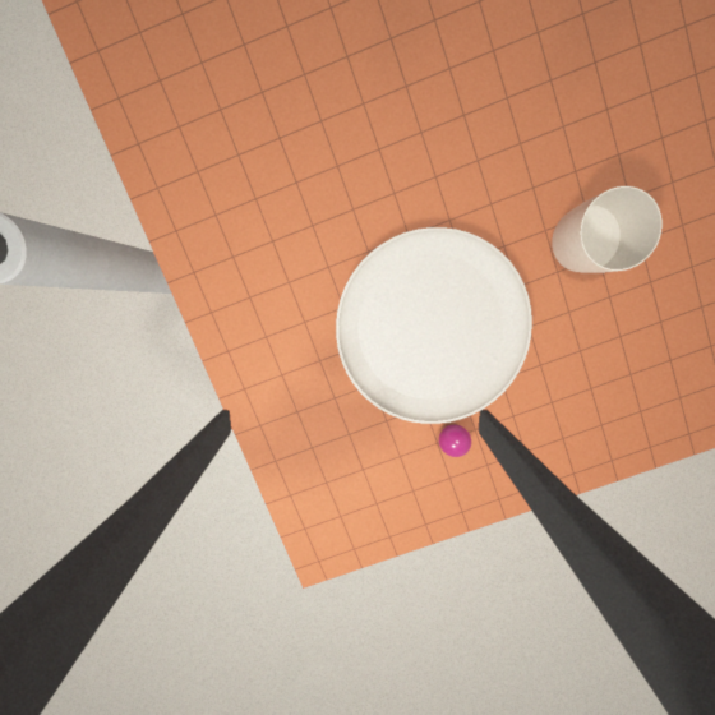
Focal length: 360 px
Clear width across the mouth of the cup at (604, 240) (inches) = 3.4
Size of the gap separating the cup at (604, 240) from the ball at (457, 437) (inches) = 9.5
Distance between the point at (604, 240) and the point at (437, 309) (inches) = 8.9
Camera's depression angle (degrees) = 82
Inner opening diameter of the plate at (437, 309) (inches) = 9.6
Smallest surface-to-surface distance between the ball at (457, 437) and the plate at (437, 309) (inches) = 0.2
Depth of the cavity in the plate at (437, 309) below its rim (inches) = 0.7
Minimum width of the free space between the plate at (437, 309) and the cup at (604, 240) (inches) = 2.2
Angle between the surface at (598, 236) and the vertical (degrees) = 90
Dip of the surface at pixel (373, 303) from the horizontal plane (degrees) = 0
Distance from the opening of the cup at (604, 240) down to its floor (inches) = 2.3
